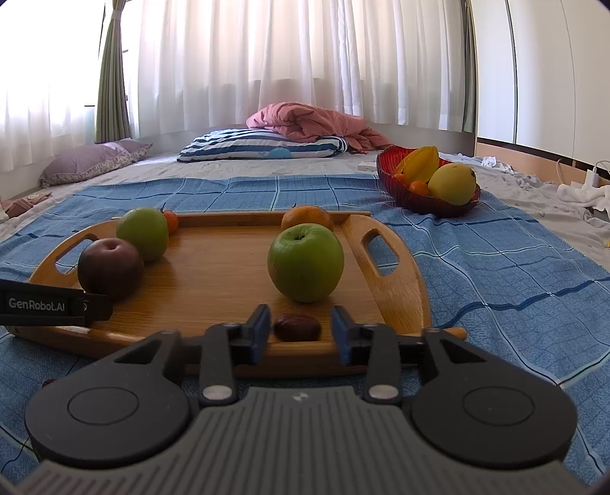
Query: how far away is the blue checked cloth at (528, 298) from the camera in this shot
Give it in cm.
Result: 21.3
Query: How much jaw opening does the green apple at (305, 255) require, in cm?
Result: 5.7
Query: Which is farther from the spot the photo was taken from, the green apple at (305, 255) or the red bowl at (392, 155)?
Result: red bowl
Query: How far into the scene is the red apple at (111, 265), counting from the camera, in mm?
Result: 195
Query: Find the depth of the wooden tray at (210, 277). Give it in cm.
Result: 25.3
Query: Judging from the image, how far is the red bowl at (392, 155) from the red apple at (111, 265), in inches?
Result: 21.0
